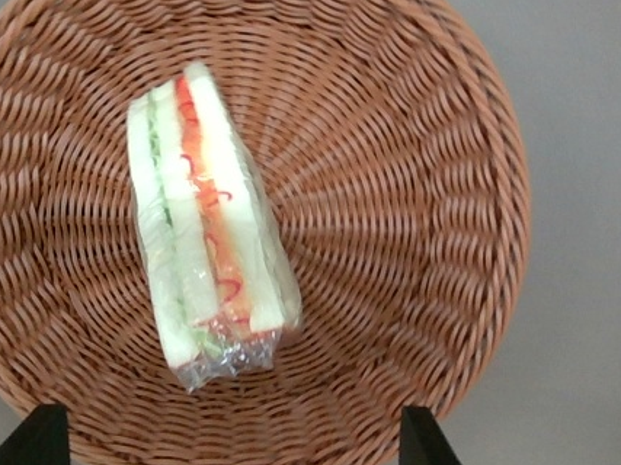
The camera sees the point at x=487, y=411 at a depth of 35.5 cm.
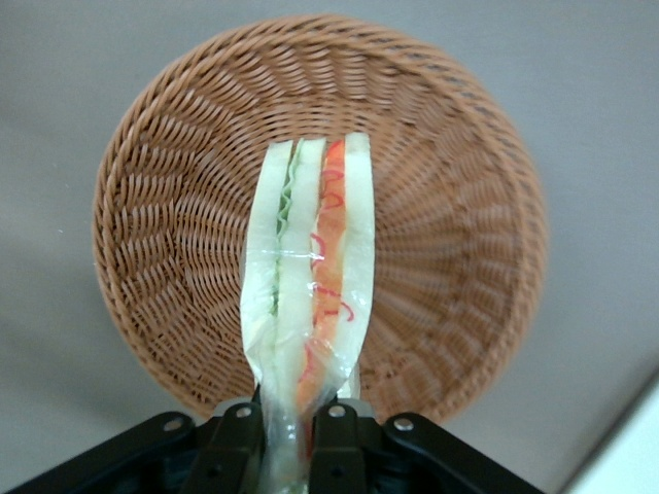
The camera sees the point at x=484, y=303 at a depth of 27.6 cm.
